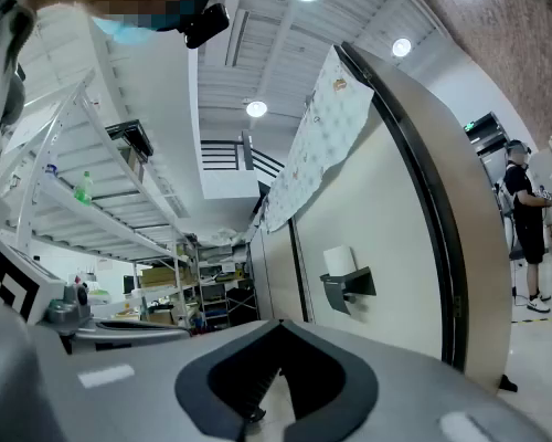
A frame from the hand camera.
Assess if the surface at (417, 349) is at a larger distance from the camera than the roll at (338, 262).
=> no
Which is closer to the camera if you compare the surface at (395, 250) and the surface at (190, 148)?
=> surface at (395, 250)
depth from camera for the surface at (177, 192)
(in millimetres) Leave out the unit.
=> 2764
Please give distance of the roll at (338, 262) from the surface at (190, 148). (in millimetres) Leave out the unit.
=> 2048
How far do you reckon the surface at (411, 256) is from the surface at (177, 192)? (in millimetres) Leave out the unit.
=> 3264
